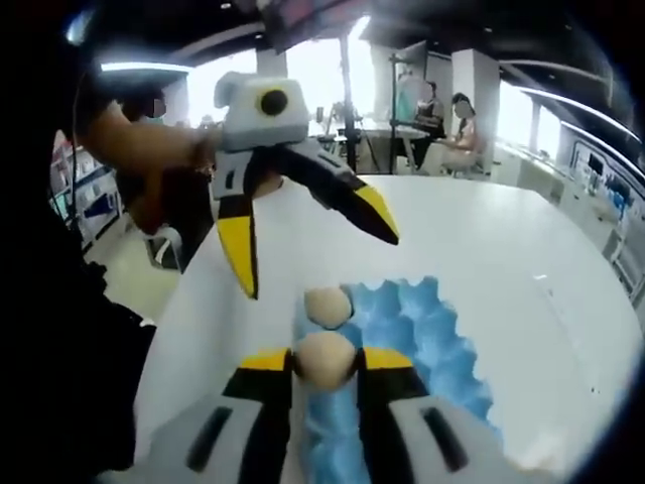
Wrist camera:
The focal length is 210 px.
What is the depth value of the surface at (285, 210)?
It's roughly 16.8 in from the lens.
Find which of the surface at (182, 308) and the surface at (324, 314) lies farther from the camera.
The more distant is the surface at (182, 308).
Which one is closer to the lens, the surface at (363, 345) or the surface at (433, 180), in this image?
The surface at (363, 345) is nearer the lens.
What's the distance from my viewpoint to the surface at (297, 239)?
It's about 13.4 in away.
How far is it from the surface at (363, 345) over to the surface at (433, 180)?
That's roughly 22.5 in.
